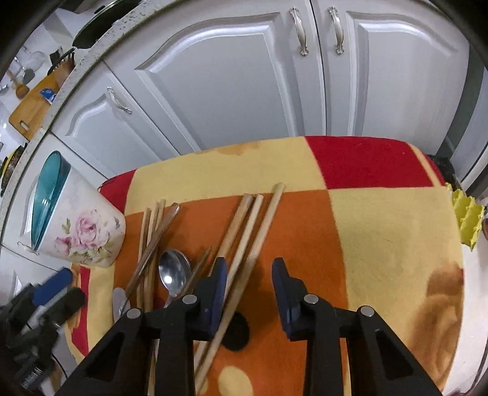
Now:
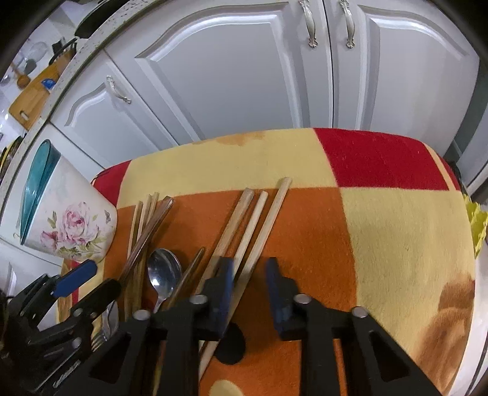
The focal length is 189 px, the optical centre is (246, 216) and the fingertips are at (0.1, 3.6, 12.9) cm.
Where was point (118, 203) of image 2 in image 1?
[125, 210]
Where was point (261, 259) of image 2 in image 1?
[260, 259]
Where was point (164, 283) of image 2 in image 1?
[175, 281]
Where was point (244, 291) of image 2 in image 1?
[245, 287]
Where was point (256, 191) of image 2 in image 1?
[254, 196]
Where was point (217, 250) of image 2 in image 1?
[221, 250]
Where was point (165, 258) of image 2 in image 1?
[175, 257]
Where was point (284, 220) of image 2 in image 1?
[279, 221]
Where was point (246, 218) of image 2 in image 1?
[245, 221]
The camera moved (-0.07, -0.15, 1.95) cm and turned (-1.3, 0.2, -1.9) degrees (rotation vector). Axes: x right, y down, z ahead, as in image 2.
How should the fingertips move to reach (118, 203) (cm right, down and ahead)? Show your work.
Same point in image 1: (125, 210)
Lens distortion: too large to triangulate
Estimated depth ≈ 21.4 cm
Right of the camera ≈ -17.5 cm
Down from the camera ≈ -1.7 cm
From the fingertips = (right, down, depth) − fingertips = (-17.5, -1.7, 21.4) − (0.1, 3.6, 12.9) = (-17.6, -5.3, 8.5) cm
Between the fingers? no
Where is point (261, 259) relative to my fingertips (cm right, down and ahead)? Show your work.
Same point in image 1: (260, 259)
Lens distortion: small
With the camera's turn undone = (260, 259) rotated by (1.3, -0.2, 1.9) degrees = (258, 255)
Disparity in y = 255 − 259 = -4 px, too small to triangulate
Estimated depth ≈ 12.9 cm
Right of the camera = (x − centre x) × depth / focal length = (261 − 246) × 12.9 / 189 = 1.0 cm
Down from the camera = (y − centre y) × depth / focal length = (259 − 216) × 12.9 / 189 = 2.9 cm
From the fingertips = (right, down, depth) − fingertips = (1.0, 2.9, 12.9) − (0.1, 3.6, 12.9) = (0.9, -0.7, 0.0) cm
Between the fingers? yes
